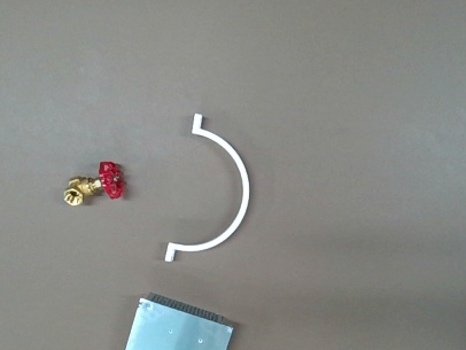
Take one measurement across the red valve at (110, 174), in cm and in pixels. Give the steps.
True span ≈ 4.7 cm
Endpoints: (107, 162), (116, 197)
Span in pixels = √((116 - 107)² + (197 - 162)²) = 36 px
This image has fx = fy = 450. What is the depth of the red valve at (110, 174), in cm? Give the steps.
Distance = focal length × true span / span in pixels = 450 × 4.7 / 36 = 58.8 cm
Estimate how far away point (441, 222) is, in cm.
59.3
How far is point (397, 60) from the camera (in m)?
0.567
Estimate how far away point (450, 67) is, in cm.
56.5
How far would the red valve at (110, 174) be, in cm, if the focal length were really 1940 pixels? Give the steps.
Distance = focal length × true span / span in pixels = 1940 × 4.7 / 36 = 253.3 cm
